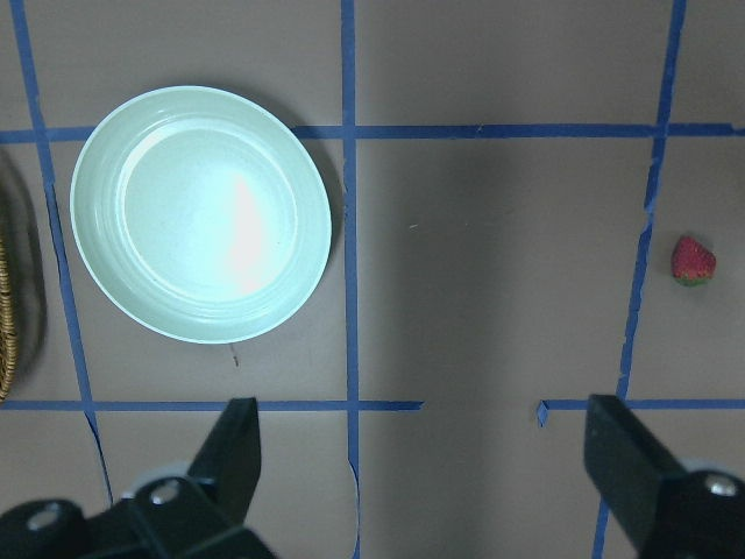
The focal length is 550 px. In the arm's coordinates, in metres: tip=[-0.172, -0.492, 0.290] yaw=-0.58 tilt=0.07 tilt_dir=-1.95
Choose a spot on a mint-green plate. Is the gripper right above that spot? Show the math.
Mint-green plate: pixel (200, 203)
Where the gripper would land: (398, 227)
Error right in the image ≈ -0.156 m
Error up in the image ≈ 0.022 m
Image right, in the arm's axes = (cos(yaw), sin(yaw)) = (cos(-0.58), sin(-0.58)) = (0.836, -0.548)
Image up, in the arm's axes = (-sin(yaw), cos(yaw)) = (0.548, 0.836)
Move = error right * image right + error up * image up = -0.156 * (0.836, -0.548) + 0.022 * (0.548, 0.836) = (-0.118, 0.104) m
Target = tip + move = (-0.172, -0.492) + (-0.118, 0.104) = (-0.290, -0.388) m
Length of the move = sqrt((-0.118)^2 + 0.104^2) = 0.157 m
Lined up (within 0.02 m)? 0.157 >= 0.02, so no
